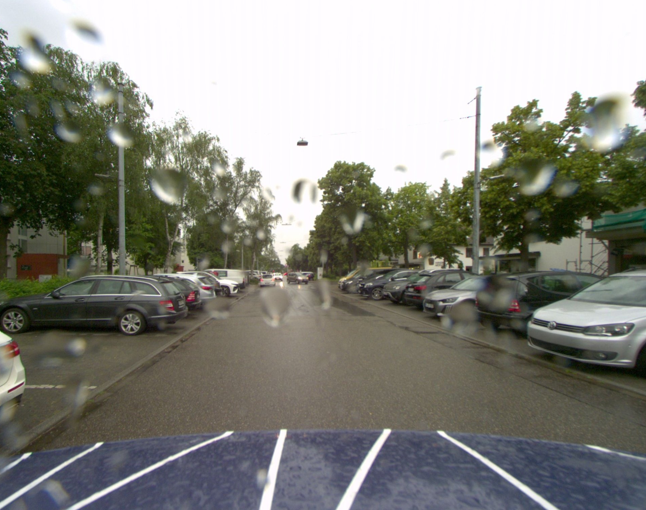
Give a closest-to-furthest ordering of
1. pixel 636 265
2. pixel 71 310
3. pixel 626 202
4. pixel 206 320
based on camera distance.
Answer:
pixel 71 310 → pixel 206 320 → pixel 626 202 → pixel 636 265

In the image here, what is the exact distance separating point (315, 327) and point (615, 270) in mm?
21730

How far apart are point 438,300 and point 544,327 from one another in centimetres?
481

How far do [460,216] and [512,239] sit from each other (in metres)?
3.44

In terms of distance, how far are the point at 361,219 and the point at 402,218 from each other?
243 inches

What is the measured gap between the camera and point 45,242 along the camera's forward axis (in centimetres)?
2934

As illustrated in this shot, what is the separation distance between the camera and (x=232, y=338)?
7.58m

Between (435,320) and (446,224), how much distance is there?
19484 mm

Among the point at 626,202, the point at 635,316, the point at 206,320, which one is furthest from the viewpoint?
the point at 626,202

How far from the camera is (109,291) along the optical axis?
6931 millimetres

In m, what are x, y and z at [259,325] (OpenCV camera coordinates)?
(-2.11, 2.27, 9.57)

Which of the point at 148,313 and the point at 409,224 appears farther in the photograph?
the point at 409,224

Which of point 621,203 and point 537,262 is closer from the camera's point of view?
point 621,203

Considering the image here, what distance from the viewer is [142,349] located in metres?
6.20

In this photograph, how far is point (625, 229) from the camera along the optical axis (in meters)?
19.6

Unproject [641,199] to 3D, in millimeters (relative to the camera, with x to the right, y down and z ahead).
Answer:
(11297, -1909, 12860)

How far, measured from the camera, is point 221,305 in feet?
49.5

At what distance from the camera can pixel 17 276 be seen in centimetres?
2625

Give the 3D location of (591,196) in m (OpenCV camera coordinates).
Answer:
(13.67, -2.92, 18.17)

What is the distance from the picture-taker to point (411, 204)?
38272 millimetres

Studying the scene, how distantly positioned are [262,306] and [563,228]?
18.3 m

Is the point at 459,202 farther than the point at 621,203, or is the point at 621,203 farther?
the point at 459,202

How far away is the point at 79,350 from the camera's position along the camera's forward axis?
5811mm
